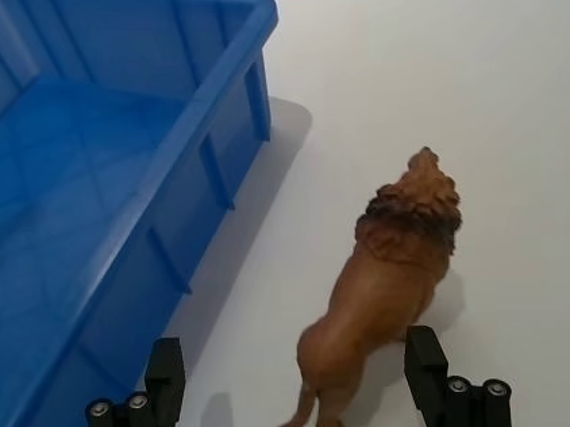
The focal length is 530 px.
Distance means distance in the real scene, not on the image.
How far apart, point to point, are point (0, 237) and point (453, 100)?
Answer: About 24.7 cm.
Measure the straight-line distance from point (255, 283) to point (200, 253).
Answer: About 2.9 cm.
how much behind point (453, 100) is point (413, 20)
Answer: About 4.5 cm.
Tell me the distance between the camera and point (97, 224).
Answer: About 25.8 cm.
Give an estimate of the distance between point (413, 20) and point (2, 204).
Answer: About 26.6 cm.
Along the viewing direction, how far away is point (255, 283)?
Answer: About 23.9 cm.
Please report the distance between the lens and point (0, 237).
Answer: About 25.8 cm.
